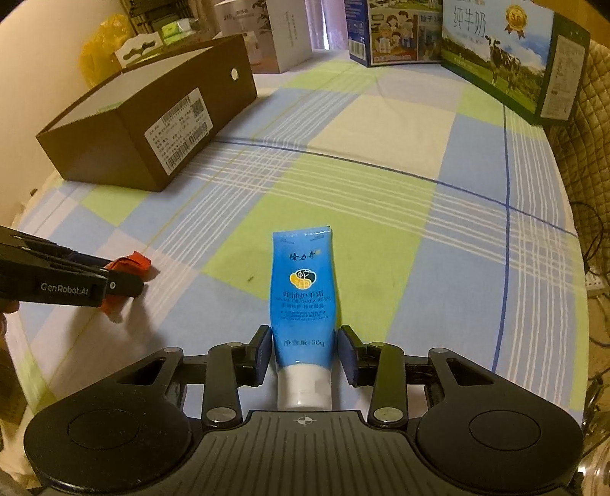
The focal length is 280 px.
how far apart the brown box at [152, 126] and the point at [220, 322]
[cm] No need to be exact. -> 22
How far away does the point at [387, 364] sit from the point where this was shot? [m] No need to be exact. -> 0.08
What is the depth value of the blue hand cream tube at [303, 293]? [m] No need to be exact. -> 0.15
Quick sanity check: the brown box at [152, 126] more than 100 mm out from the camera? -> Yes.
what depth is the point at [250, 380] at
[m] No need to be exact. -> 0.09
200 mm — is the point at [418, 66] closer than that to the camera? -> No.
